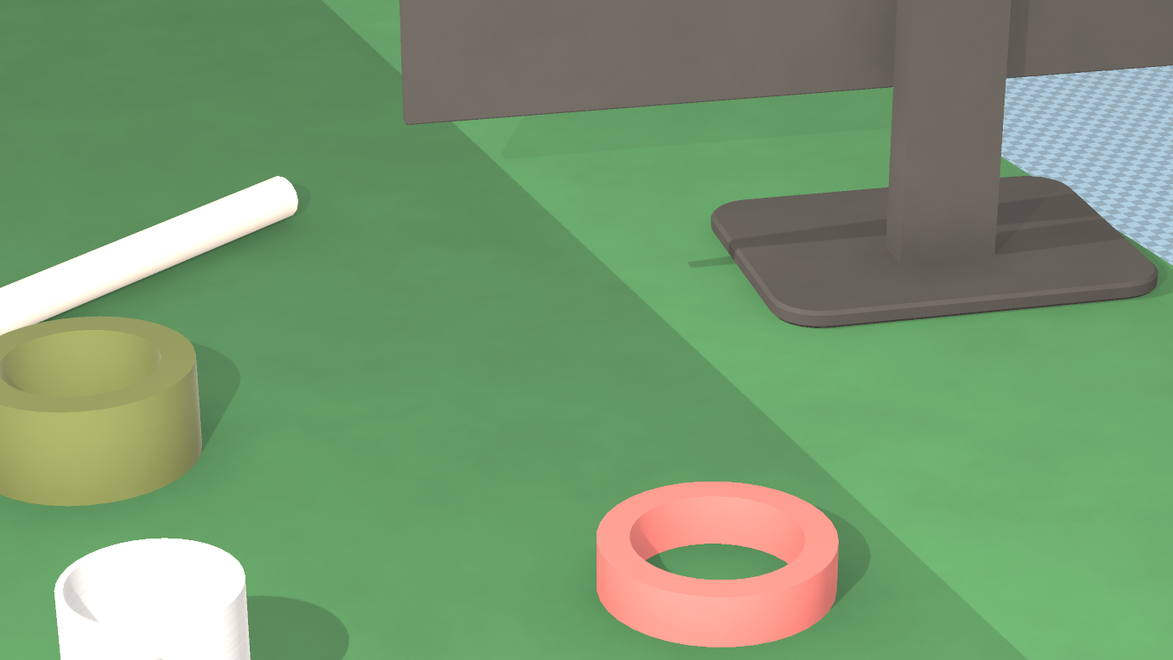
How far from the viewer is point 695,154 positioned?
5.442ft

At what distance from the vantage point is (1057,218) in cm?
153.3

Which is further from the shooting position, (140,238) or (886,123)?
(886,123)

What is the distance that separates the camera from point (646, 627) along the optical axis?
112.6 centimetres

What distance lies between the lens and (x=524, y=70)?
140.5 centimetres

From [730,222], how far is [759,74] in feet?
0.393

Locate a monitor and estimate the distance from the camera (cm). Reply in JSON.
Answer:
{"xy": [823, 49], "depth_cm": 143.8}

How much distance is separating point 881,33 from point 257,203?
1.207 ft

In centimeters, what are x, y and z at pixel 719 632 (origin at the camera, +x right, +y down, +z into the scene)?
(5.5, 12.6, 111.5)

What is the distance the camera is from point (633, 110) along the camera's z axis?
1.733 meters

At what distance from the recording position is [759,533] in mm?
1191

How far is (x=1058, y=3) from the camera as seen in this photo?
1.459m

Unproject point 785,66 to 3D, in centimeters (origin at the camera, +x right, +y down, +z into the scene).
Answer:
(10.7, -14.2, 143.7)

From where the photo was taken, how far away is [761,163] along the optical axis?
164.4cm

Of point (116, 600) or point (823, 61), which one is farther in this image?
point (823, 61)

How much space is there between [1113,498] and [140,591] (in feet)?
1.525

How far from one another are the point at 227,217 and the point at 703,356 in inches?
11.89

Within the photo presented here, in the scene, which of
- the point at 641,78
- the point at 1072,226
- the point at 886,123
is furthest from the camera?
the point at 886,123
